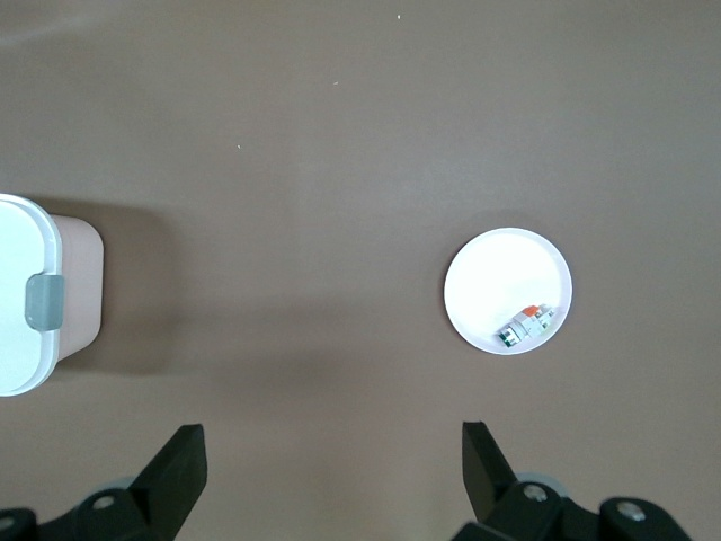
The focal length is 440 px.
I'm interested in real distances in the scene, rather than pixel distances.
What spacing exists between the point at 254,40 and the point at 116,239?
0.358m

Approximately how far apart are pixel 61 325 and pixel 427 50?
0.602m

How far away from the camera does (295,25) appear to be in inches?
24.52

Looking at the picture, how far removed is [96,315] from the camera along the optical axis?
634 mm

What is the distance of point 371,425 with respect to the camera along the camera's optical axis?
665 mm

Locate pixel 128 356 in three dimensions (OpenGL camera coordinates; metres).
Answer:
(-0.359, -0.129, -0.664)

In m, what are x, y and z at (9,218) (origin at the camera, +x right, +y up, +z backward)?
(-0.407, 0.062, -0.496)

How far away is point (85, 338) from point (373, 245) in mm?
432

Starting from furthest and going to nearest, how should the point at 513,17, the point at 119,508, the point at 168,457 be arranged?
the point at 513,17, the point at 168,457, the point at 119,508

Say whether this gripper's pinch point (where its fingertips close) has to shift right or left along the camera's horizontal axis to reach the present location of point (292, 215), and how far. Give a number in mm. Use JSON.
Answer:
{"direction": "left", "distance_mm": 94}

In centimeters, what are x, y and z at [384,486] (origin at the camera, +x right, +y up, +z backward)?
(3.3, -33.1, -67.1)

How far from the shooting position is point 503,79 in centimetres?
62.3

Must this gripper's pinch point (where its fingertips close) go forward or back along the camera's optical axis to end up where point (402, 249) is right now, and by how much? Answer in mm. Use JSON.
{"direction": "forward", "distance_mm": 480}

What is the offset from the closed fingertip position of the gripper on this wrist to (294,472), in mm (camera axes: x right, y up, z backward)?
(-96, -251, -509)

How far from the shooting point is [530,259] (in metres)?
0.634

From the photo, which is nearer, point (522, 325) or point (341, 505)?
point (522, 325)

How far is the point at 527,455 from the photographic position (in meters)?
0.663

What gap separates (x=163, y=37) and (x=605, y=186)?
2.225 feet

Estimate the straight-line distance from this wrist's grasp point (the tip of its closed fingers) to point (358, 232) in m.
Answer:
0.494

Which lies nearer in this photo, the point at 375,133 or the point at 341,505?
the point at 375,133

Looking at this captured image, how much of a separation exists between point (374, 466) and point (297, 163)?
47.2cm

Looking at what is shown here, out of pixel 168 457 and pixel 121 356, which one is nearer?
pixel 168 457

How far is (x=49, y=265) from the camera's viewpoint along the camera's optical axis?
0.500m

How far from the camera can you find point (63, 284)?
0.511 m

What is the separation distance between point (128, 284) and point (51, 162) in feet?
0.700

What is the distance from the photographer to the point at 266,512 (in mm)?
679

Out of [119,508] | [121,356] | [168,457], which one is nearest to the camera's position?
[119,508]
